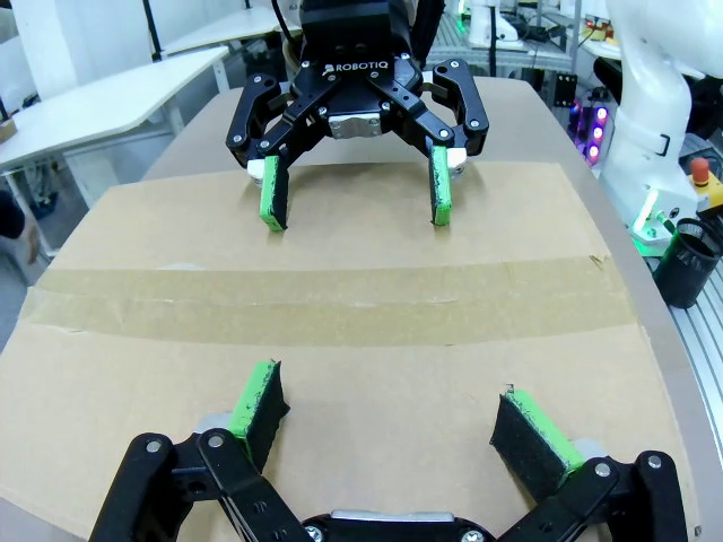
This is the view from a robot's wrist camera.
The surface at (359, 452) and the surface at (351, 523): distance? -> 0.063 m
what's the real distance the surface at (341, 16) to the surface at (278, 401) -> 0.194 m
Given the surface at (359, 452) and the surface at (341, 16), return the one farther from the camera. -> The surface at (341, 16)
ok so the surface at (278, 401) and the surface at (555, 202), which one is further away from the camera in this shot -> The surface at (555, 202)
What distance separates the surface at (612, 425) from the surface at (691, 425)? -> 0.172 m
Find the depth of the surface at (351, 523). -> 0.076 m
Depth estimate for the surface at (691, 425), please. -> 0.213 m
